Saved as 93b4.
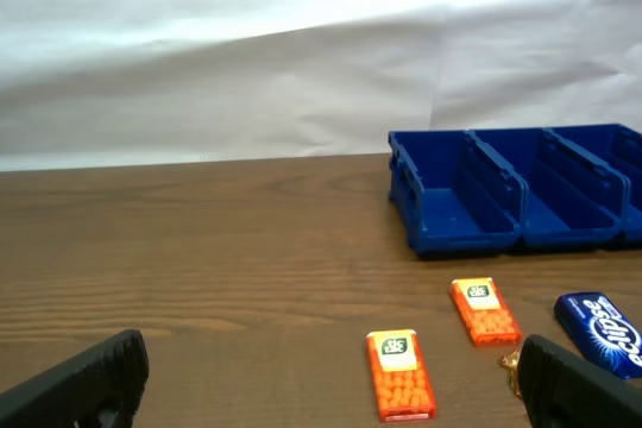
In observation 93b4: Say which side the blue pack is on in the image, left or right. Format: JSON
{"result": "right"}
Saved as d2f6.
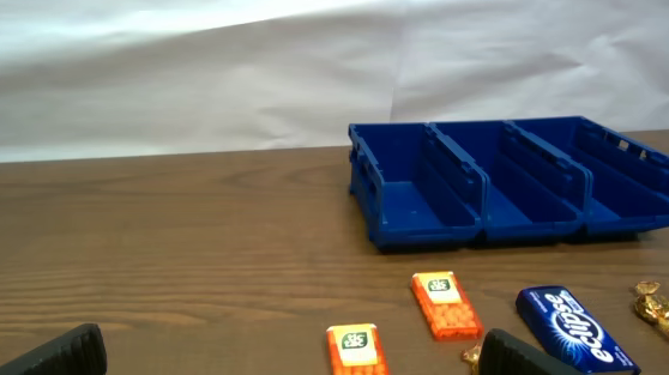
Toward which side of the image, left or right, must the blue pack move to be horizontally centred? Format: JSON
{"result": "left"}
